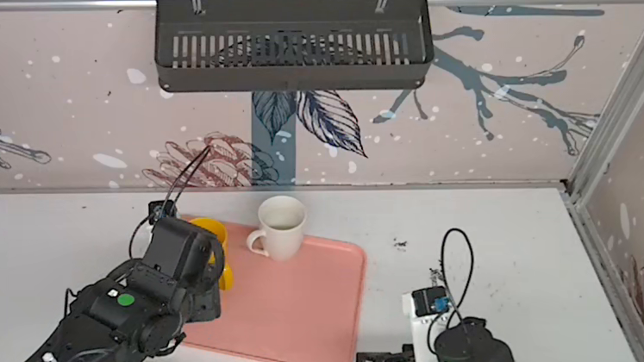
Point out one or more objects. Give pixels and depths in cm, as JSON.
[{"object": "cream mug at back", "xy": [280, 236], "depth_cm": 106.3}, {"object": "black hanging wire basket", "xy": [232, 45], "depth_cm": 108.0}]
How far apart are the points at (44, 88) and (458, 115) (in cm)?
74.9
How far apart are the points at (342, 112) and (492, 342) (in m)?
0.653
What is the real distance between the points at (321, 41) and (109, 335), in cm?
73.4
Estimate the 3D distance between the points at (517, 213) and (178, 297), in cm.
81.7
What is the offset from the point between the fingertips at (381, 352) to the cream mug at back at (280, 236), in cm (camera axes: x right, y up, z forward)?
-11.8, 15.3, 25.0
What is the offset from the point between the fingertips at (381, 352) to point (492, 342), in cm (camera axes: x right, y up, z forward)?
6.1, 4.7, -21.2
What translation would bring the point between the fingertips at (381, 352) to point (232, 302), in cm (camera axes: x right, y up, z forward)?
-19.9, 4.4, 23.6
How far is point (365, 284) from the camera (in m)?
1.084
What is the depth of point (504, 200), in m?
1.209
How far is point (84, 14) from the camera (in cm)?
100.7
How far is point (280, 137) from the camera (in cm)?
119.5
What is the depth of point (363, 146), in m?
1.216
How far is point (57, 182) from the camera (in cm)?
125.9
